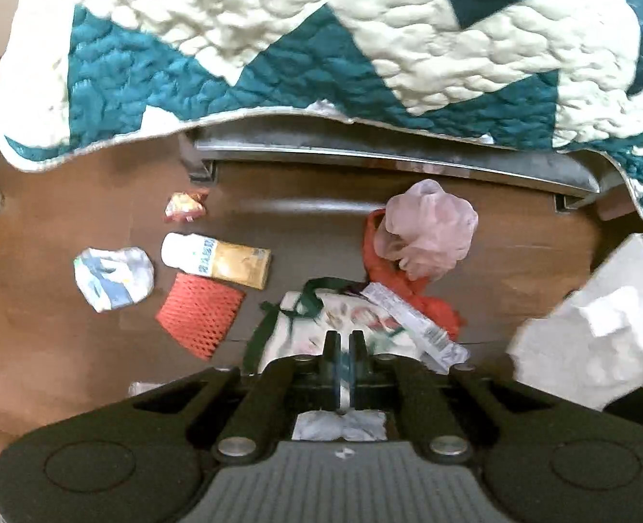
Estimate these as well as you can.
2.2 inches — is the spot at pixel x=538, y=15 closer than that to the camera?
Nope

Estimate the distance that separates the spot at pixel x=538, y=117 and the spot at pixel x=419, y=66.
Approximately 4.4 inches

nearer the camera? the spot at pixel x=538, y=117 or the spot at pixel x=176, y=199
The spot at pixel x=538, y=117

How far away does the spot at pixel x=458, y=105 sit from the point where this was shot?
Approximately 9.0 inches

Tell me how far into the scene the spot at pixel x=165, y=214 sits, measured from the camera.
Approximately 17.0 inches

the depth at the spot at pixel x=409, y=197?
Approximately 16.0 inches

